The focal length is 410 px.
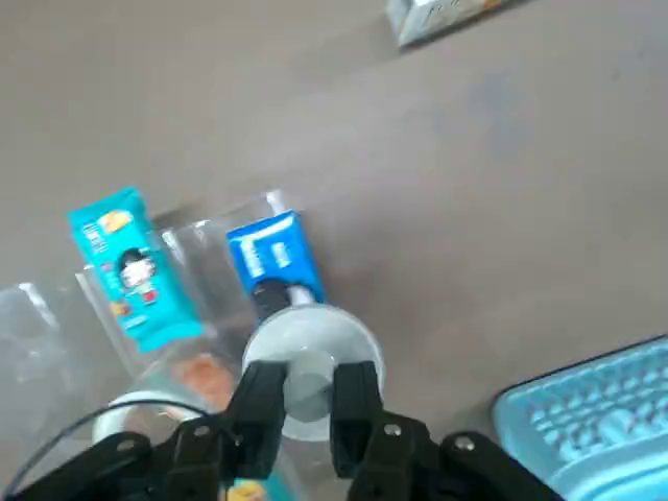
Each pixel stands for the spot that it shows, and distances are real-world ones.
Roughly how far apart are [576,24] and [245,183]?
36.3 centimetres

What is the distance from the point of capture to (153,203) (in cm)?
41.6

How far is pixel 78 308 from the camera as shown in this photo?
0.432m

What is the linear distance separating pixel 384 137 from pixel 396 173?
1.51 inches

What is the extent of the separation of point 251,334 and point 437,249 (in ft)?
0.718

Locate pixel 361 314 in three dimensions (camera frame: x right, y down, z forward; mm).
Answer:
(26, 64, 435)

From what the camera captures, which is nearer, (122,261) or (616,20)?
(122,261)

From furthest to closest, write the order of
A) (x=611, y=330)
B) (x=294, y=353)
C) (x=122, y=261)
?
1. (x=611, y=330)
2. (x=122, y=261)
3. (x=294, y=353)

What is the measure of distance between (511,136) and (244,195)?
0.279 m

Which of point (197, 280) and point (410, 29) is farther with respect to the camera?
point (197, 280)

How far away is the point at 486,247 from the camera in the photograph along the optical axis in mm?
425

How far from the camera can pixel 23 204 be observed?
0.415 m

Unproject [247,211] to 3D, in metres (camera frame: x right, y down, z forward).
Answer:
(-0.092, -0.045, 0.418)

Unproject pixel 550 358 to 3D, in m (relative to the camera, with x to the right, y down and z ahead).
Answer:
(0.237, 0.115, 0.445)

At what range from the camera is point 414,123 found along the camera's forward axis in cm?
40.6

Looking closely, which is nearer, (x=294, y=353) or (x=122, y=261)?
(x=294, y=353)

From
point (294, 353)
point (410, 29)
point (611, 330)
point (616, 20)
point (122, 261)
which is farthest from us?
point (611, 330)

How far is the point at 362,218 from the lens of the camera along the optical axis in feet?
1.378

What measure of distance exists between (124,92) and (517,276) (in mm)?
446

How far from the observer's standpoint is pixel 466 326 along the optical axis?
438 millimetres

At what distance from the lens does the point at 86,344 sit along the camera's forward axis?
1.437ft

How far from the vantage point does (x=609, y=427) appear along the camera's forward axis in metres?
0.323

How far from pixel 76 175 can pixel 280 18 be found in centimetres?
26.0
